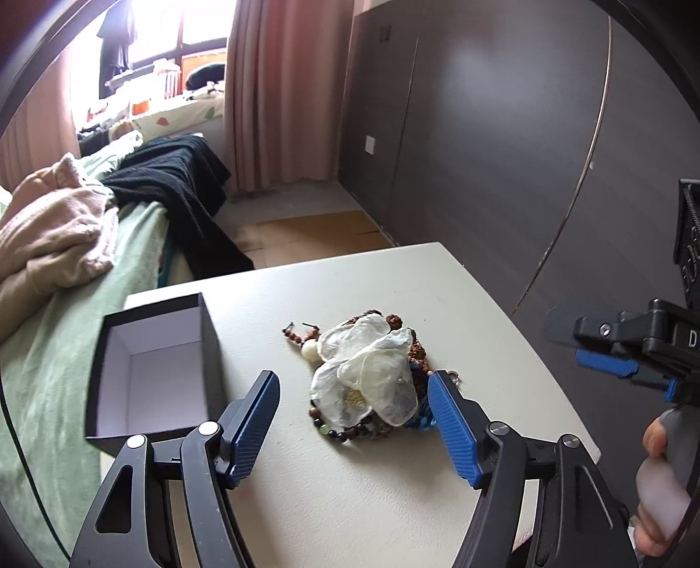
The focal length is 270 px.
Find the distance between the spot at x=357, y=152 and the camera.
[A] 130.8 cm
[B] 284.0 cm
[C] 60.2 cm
A
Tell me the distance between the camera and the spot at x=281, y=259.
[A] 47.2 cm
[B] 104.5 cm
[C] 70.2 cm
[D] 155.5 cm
B
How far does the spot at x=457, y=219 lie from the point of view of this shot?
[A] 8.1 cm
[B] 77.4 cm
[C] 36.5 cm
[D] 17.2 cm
B
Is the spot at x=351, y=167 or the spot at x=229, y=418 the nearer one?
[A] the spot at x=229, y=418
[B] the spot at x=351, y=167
A
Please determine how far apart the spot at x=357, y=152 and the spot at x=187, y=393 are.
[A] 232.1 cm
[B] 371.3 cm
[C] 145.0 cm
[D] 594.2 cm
C
